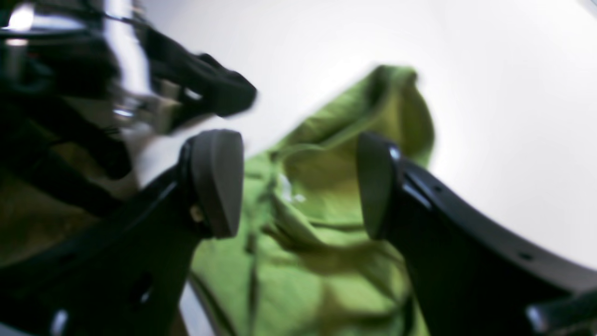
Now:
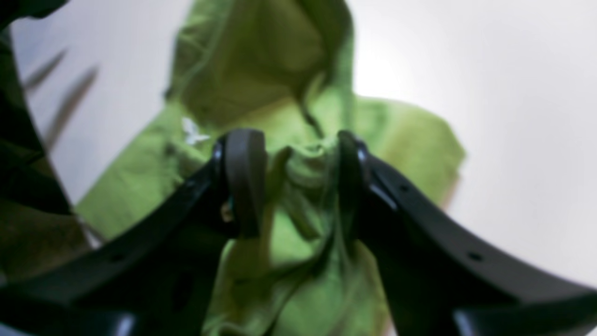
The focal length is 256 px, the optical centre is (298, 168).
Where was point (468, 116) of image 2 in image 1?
[498, 210]
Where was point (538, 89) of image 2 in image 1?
[557, 199]
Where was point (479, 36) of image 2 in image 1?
[512, 144]
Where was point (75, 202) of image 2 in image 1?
hidden
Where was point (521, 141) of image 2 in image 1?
[540, 240]
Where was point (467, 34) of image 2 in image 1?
[502, 141]
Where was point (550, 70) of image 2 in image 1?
[567, 185]
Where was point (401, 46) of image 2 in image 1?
[447, 139]
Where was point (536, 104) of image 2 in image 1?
[554, 211]
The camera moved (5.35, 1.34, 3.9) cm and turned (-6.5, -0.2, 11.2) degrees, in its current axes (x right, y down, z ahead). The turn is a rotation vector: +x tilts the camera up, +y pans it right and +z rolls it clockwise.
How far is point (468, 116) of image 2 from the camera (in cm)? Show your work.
Same point in image 1: (498, 210)
Lens distortion: small
Corrected for the turn = (498, 210) rotated by (6.5, 0.2, -11.2) degrees = (500, 141)
Disparity in x = 500 - 468 = 32 px
Pixels from centre = 500 - 298 = 202 px
Depth = (focal length × move right - pixels from centre × move ahead) / disparity = (256 × 5.35 - 202 × 3.9) / 32 = (1369.6 - 787.8) / 32 = 581.8 / 32 = 18.2 cm
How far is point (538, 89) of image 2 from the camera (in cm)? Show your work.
Same point in image 1: (557, 199)
Lens distortion: small
Corrected for the turn = (557, 199) rotated by (6.5, 0.2, -11.2) degrees = (558, 119)
Disparity in y = 119 - 89 = 30 px
Pixels from centre = 119 - 168 = -49 px
Depth = (focal length × move down - pixels from centre × move ahead) / disparity = (256 × 1.34 - (-49) × 3.9) / 30 = (343.04 - (-191.1)) / 30 = 534.14 / 30 = 17.8 cm
